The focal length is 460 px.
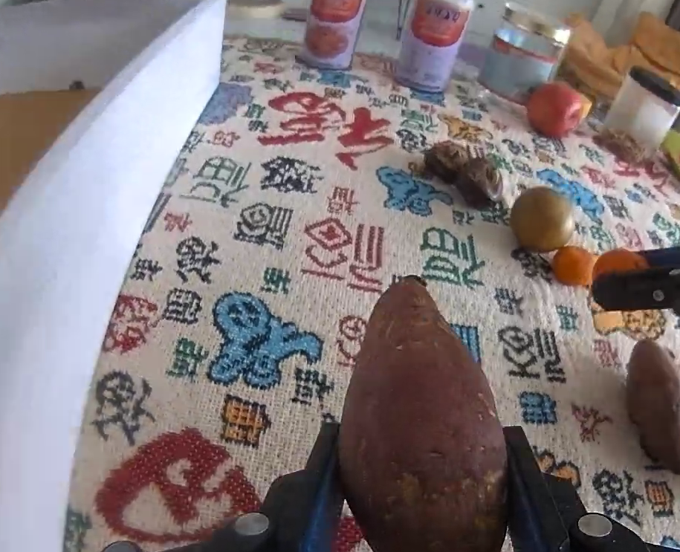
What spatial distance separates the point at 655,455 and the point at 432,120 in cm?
36.5

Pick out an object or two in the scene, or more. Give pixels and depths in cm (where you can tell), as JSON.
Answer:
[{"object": "long white cardboard box", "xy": [17, 243]}, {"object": "large sweet potato", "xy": [418, 430], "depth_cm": 9.1}]

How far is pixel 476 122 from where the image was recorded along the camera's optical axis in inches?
18.25

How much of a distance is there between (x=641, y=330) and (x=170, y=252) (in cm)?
32.4

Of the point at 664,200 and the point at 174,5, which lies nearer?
the point at 174,5

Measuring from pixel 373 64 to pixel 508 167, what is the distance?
24.2 centimetres

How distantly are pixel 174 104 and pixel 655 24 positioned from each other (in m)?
2.619

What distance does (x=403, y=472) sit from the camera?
8.7cm

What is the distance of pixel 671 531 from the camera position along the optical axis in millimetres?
172

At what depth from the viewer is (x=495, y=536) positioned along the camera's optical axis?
0.264ft

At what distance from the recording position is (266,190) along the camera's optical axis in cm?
31.7

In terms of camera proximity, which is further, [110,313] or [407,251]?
[407,251]

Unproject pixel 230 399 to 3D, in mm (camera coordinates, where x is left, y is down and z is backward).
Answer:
(52, 56, -205)

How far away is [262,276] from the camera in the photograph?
26.2cm

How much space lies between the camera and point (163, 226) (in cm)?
27.8

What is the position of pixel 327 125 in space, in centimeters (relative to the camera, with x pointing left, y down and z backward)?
(1.4, -13.4, -39.6)

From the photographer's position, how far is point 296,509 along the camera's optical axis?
81 millimetres

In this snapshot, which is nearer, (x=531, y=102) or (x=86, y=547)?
(x=86, y=547)
